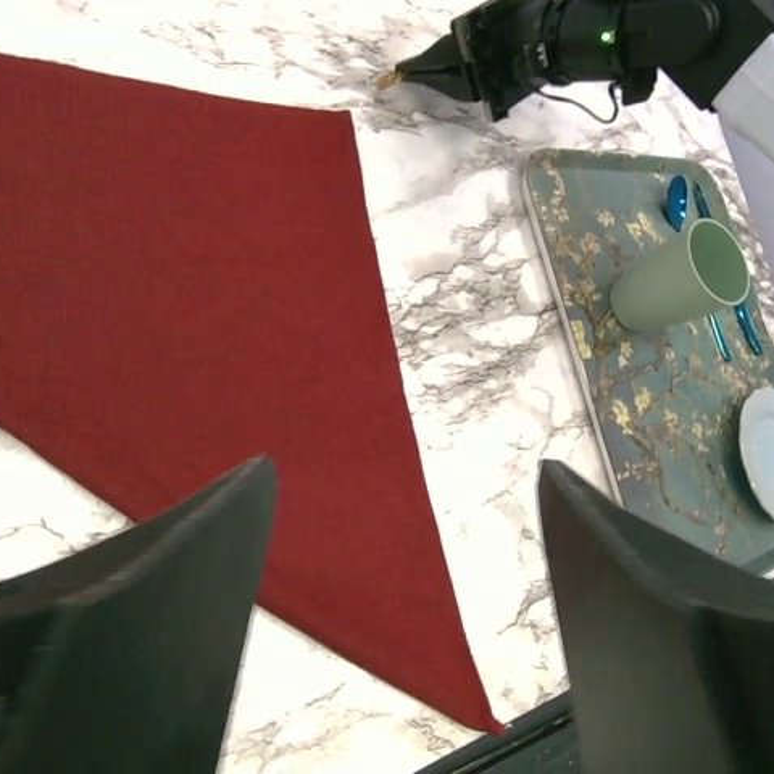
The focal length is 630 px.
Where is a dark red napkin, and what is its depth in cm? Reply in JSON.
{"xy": [145, 286], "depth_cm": 39.9}
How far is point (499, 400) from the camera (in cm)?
52.1
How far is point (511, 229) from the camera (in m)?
0.58
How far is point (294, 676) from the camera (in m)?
0.39
